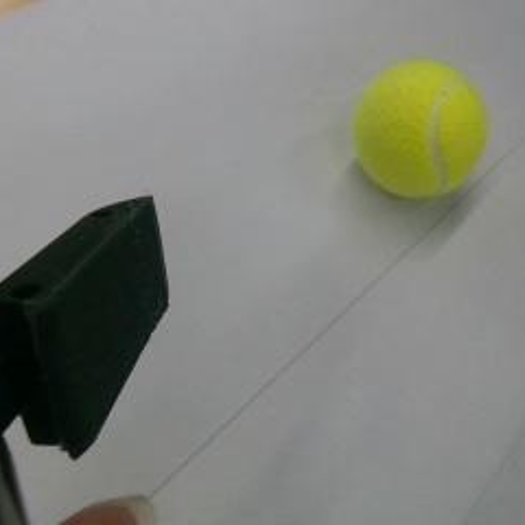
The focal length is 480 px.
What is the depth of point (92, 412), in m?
0.07
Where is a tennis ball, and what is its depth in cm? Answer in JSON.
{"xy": [423, 117], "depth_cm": 20.9}
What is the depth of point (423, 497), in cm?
18.0
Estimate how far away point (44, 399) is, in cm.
6.6
